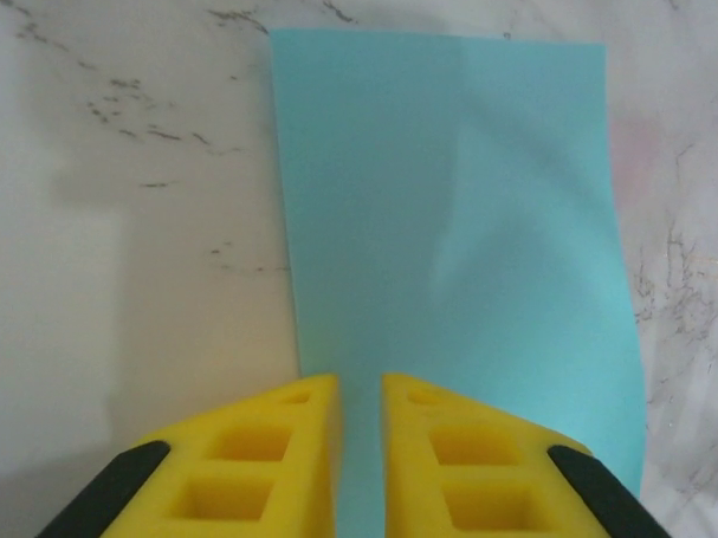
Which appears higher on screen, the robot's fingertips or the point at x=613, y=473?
The robot's fingertips.
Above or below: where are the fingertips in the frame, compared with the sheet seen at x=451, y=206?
Below.
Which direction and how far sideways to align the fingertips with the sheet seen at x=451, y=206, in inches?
Right by 0.8 in.
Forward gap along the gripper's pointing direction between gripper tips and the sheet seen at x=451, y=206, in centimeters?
2.5 cm.
